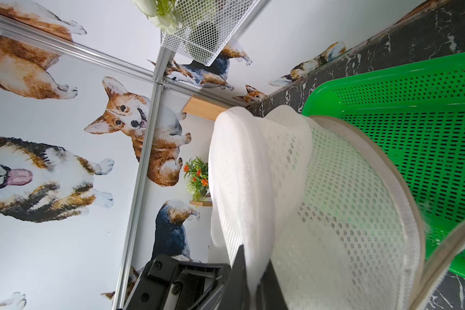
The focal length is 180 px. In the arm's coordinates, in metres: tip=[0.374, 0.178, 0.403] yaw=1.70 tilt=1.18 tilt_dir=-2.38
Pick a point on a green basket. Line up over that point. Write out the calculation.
Green basket: pixel (438, 110)
Going straight down, the gripper lands at: (444, 238)
Gap right in the picture ≈ 0.047 m, after correcting for the viewing angle (in raw pixels, the point is left of the landing spot)
Gap up in the picture ≈ 0.201 m
Picture right, in the arm's axes = (cos(yaw), sin(yaw)) = (cos(1.70), sin(1.70)) = (-0.129, 0.992)
Picture up, in the arm's axes = (-sin(yaw), cos(yaw)) = (-0.992, -0.129)
Move = gap right * picture right + gap up * picture up = 0.047 * (-0.129, 0.992) + 0.201 * (-0.992, -0.129) = (-0.205, 0.021) m
Target = tip + move = (0.374, 0.178) + (-0.205, 0.021) = (0.169, 0.199) m
Length of the move = sqrt((-0.205)^2 + 0.021^2) = 0.206 m
Lined up already (within 0.02 m)? 0.206 >= 0.02, so no
